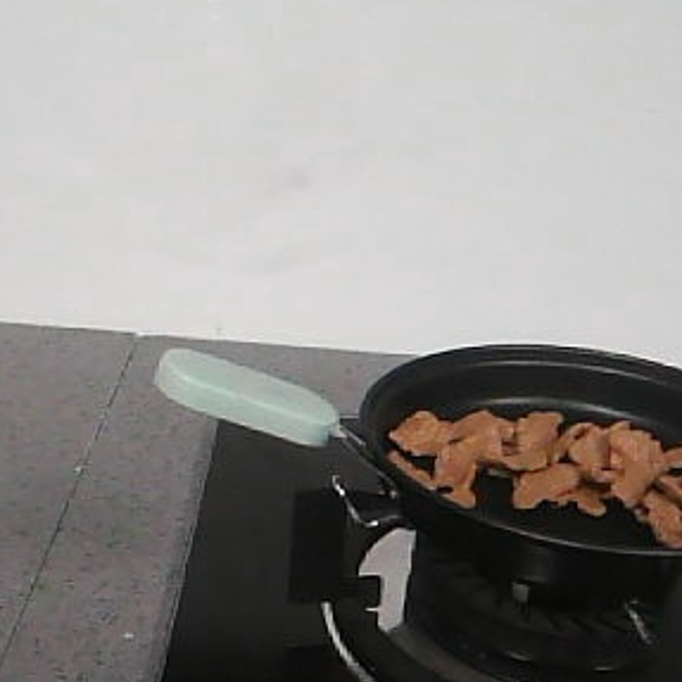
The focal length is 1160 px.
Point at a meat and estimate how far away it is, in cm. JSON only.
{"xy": [581, 466], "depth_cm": 43.8}
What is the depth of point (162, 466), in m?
0.574
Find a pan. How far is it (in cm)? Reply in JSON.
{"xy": [581, 557], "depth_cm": 36.1}
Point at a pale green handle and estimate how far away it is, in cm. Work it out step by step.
Position in the image: (217, 386)
Edge pixels: (157, 367), (338, 427)
Size in pixels = √((338 − 157)² + (427 − 367)²) = 191 px
Physical size ≈ 6.5 cm
Depth = focal length × physical size ÷ size in pixels = 1160 × 6.5 ÷ 191 = 39.5 cm
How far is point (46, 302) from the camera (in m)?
0.709
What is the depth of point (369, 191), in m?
0.666
